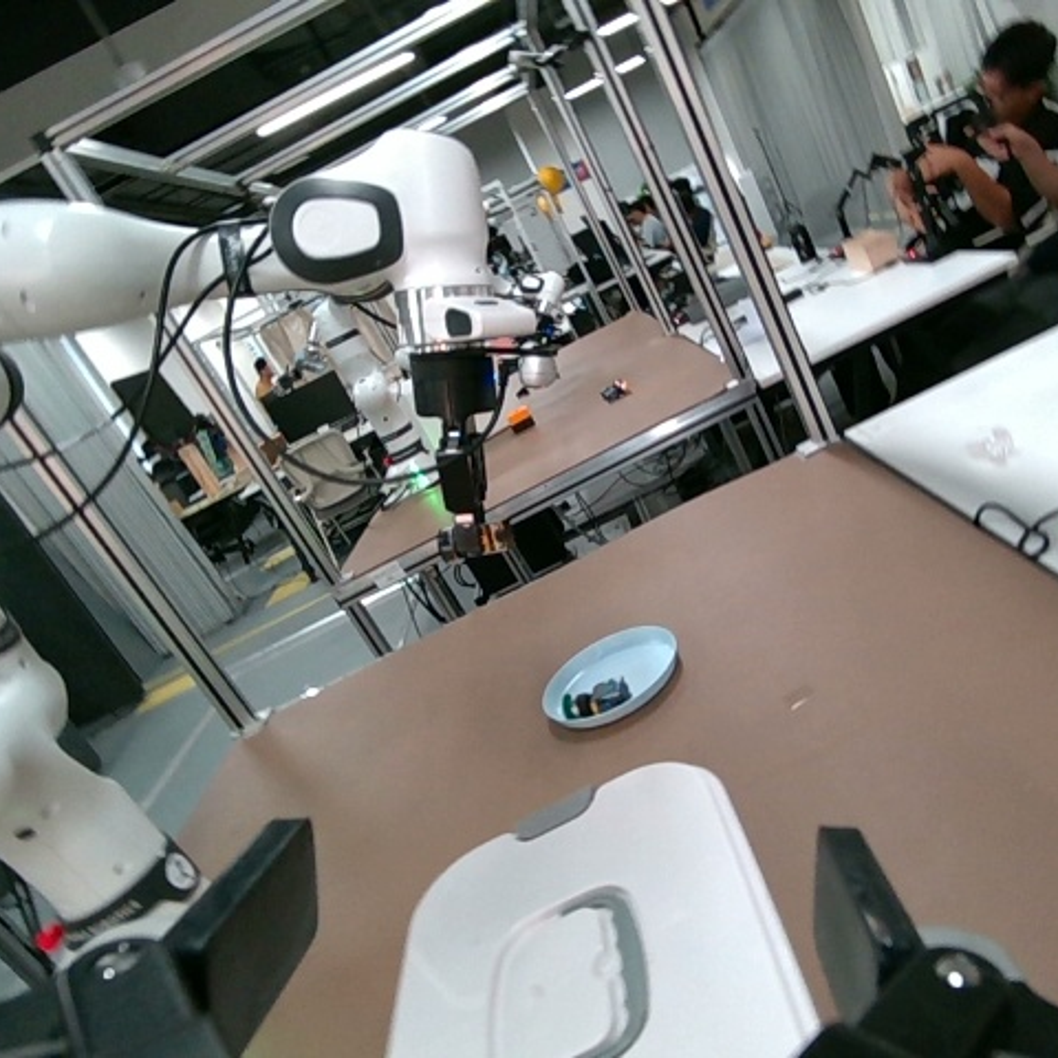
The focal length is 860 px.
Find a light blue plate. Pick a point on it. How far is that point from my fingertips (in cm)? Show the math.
Where the fingertips would meet: pixel (573, 843), depth ~ 16.4 cm
Light blue plate: pixel (640, 655), depth ~ 108.3 cm
Ahead = object depth - fingertip depth = 108.3 - 16.4 = 91.9 cm
Right of the fingertips ~ 2.5 cm
Down from the fingertips ~ 9.6 cm
Distance = sqrt(ahead**2 + right**2 + down**2) = sqrt(91.9**2 + 2.5**2 + 9.6**2) = 92.4 cm
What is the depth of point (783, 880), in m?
0.676
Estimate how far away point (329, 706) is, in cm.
145.0
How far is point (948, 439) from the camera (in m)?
1.283
